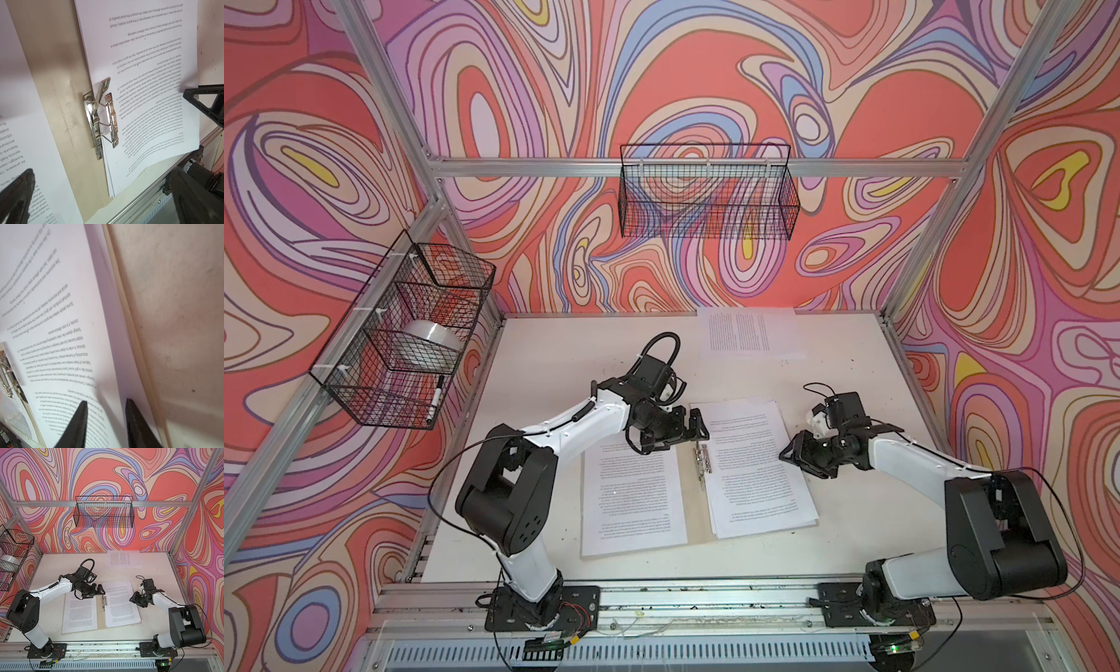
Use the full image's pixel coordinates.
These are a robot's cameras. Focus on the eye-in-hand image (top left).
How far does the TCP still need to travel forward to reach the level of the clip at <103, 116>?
About 9.5 centimetres.
